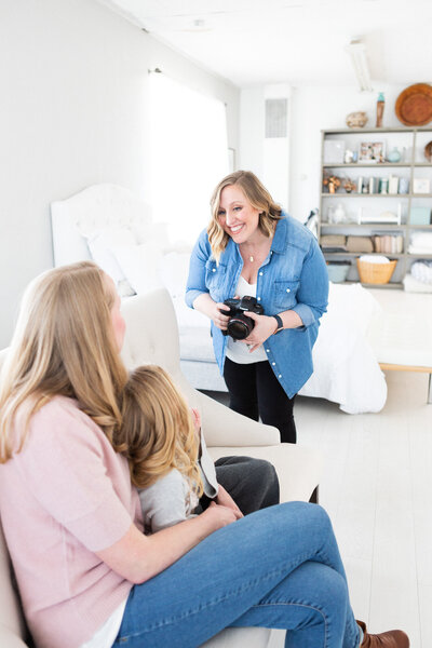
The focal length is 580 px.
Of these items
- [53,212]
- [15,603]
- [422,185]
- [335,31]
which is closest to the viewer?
[15,603]

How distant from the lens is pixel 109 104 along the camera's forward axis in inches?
154

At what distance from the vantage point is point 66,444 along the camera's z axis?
0.91 m

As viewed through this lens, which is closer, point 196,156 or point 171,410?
point 171,410

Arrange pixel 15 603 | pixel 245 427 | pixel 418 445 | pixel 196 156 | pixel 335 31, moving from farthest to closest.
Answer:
pixel 196 156 > pixel 335 31 > pixel 418 445 > pixel 245 427 > pixel 15 603

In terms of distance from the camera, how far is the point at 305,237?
186cm

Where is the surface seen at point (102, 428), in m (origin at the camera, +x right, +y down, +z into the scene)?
(-0.20, 0.18, 1.01)

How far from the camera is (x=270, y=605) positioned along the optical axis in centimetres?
106

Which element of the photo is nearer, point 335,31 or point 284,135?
point 335,31

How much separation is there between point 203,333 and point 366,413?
1.00 m

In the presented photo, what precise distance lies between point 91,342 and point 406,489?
185 cm

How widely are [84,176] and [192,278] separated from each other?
1.92m

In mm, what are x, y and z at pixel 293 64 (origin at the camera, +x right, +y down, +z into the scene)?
(756, -2542, 5656)

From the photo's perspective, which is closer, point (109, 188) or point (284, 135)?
point (109, 188)

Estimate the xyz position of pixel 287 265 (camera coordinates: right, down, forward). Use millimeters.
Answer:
(230, -189, 1854)

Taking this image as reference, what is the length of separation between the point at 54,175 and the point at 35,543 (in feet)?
9.08

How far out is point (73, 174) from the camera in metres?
3.54

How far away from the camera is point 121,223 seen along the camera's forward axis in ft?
13.0

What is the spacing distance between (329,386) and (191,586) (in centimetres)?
221

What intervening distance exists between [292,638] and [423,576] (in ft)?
3.03

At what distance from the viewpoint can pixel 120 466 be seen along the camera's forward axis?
3.35ft

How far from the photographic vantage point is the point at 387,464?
261 centimetres

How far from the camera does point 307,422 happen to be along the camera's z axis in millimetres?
3076
